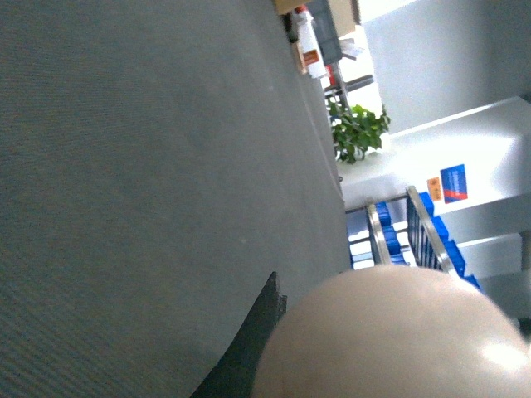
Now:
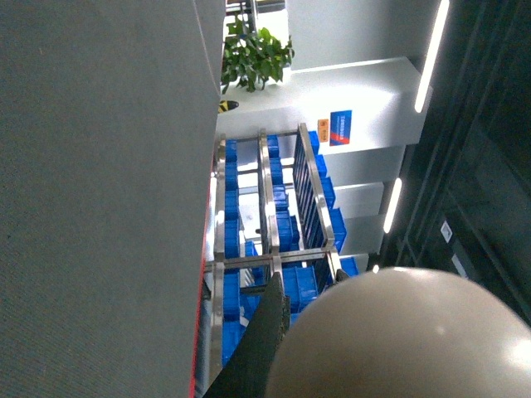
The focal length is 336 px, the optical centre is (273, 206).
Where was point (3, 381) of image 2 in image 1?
out of view
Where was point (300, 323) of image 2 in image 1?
on the gripper
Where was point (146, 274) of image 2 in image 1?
out of view
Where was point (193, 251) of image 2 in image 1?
hidden
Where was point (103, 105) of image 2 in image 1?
[291, 291]
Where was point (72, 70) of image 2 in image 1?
[276, 279]
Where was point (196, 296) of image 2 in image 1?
out of view
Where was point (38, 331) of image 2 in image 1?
out of view
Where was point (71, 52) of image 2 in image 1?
[274, 265]
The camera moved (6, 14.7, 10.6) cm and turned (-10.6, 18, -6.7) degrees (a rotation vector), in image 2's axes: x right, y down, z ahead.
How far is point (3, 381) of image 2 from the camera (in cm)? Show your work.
In image 1: out of view, so can't triangulate
Estimated depth ≈ 21.9 cm
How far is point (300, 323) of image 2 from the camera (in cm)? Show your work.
In image 1: it moves with the camera, so can't triangulate
Estimated depth ≈ 7.9 cm
